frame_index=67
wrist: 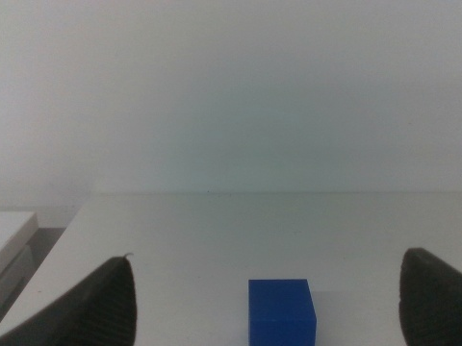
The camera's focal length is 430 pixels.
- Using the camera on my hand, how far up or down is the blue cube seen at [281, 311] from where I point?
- 15.1 cm down
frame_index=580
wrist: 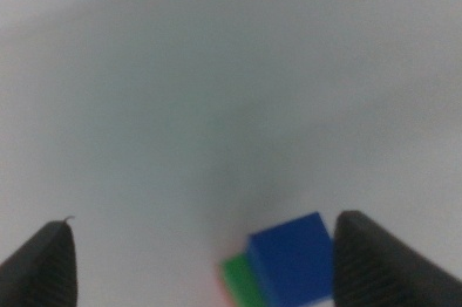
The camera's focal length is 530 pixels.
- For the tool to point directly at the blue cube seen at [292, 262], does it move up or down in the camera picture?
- down
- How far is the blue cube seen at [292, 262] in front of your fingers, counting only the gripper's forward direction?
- 17.5 cm
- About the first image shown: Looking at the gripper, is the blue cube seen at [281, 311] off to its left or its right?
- right
